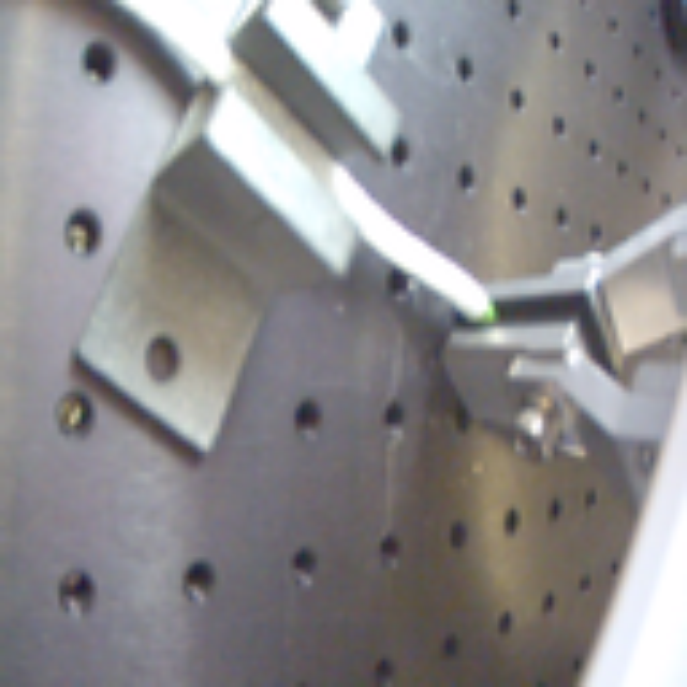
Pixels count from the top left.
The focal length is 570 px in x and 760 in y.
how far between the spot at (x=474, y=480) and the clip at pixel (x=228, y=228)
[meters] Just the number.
0.094

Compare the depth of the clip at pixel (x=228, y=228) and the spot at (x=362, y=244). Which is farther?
spot at (x=362, y=244)

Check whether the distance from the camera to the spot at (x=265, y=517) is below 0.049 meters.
No.

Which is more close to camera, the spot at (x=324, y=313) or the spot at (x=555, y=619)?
spot at (x=324, y=313)

